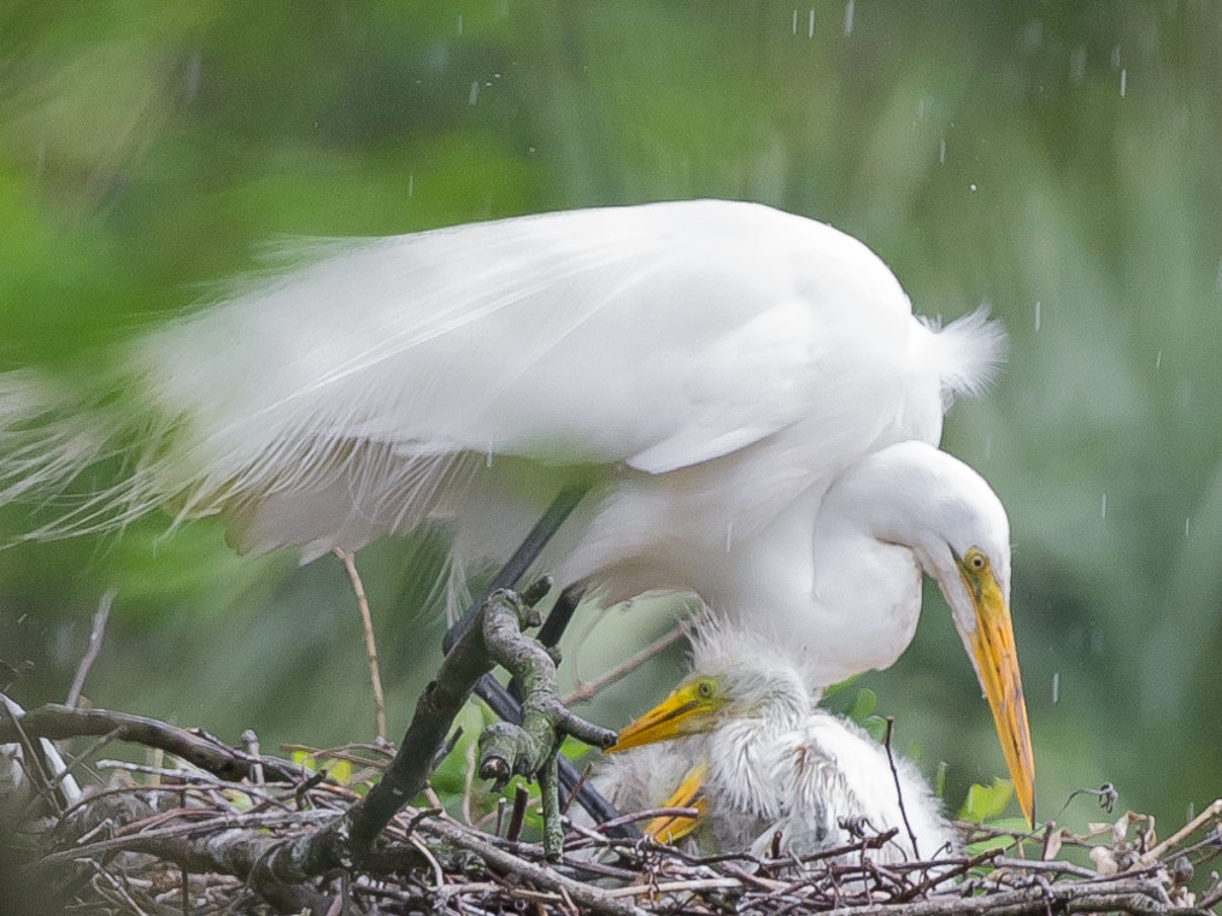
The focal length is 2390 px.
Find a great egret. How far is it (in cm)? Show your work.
Position in the image: (770, 762)
Opposite edges: (646, 714), (959, 840)
Span in the image = √((959 - 646)² + (840 - 714)²) = 337 px
Physical span ≈ 15.9 cm
Distance = focal length · physical span / span in the image = 2390 · 15.9 / 337 = 112.8 cm
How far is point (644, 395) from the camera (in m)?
1.21
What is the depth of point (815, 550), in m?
1.31
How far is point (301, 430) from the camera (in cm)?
119.3
